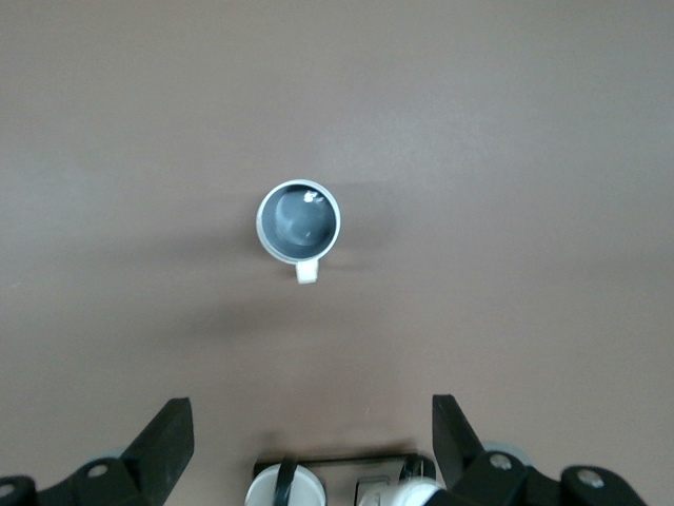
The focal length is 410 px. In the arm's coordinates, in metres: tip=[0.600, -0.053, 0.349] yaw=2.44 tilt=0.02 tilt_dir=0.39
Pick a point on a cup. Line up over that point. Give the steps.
Cup: at (298, 221)
Where the gripper would land: (331, 264)
Offset right in the image ≈ -0.039 m
Offset up in the image ≈ 0.055 m
Image right, in the arm's axes = (cos(yaw), sin(yaw)) = (cos(2.44), sin(2.44)) = (-0.764, 0.645)
Image up, in the arm's axes = (-sin(yaw), cos(yaw)) = (-0.645, -0.764)
Move = offset right × image right + offset up × image up = -0.039 × (-0.764, 0.645) + 0.055 × (-0.645, -0.764) = (-0.006, -0.067) m
New position = tip + move = (0.600, -0.053) + (-0.006, -0.067) = (0.594, -0.120) m
Distance to move = √((-0.006)² + (-0.067)²) = 0.067 m
Lined up to begin with (within 0.02 m)? 0.067 ≥ 0.02, so no
